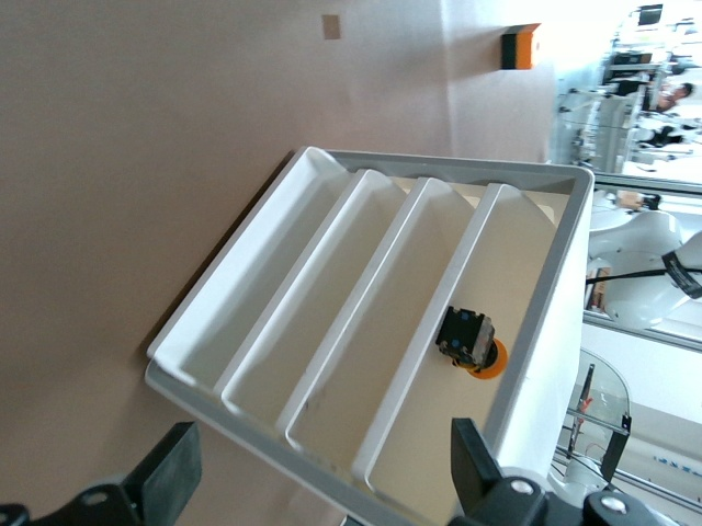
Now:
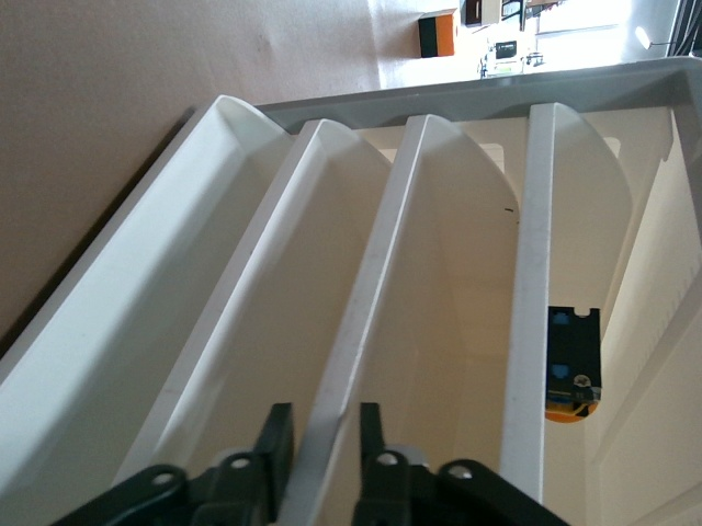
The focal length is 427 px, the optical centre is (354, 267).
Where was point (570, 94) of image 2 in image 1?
[516, 179]
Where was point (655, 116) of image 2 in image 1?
[565, 199]
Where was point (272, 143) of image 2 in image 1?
[339, 175]
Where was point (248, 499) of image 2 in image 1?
on the gripper
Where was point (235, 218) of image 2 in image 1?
[310, 222]
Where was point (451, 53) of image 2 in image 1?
[528, 67]
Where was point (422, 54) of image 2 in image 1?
[502, 66]
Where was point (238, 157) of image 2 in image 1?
[316, 183]
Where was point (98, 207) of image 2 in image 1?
[235, 214]
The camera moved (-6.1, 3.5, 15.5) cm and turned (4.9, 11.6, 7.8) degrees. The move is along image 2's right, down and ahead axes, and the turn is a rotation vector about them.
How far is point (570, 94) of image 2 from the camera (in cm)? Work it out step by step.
In image 1: (516, 179)
Lens distortion: small
Without the rotation = (516, 179) rotated by (-4.9, -11.6, -7.8) degrees = (412, 206)
Parallax in x = 412 - 570 = -158 px
Pixels from centre = 412 - 354 = 58 px
Depth = (focal length * move right - pixels from centre * move ahead) / parallax = (427 * (-6.1) - 58 * 15.5) / (-158) = (-2604.7 - 899) / (-158) = -3503.7 / (-158) = 22.2 cm
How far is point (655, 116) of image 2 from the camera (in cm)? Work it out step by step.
In image 1: (565, 199)
Lens distortion: small
Without the rotation = (565, 199) rotated by (-4.9, -11.6, -7.8) degrees = (457, 219)
Parallax in x = 457 - 655 = -198 px
Pixels from centre = 457 - 354 = 103 px
Depth = (focal length * move right - pixels from centre * move ahead) / parallax = (427 * (-6.1) - 103 * 15.5) / (-198) = (-2604.7 - 1596.5) / (-198) = -4201.2 / (-198) = 21.2 cm
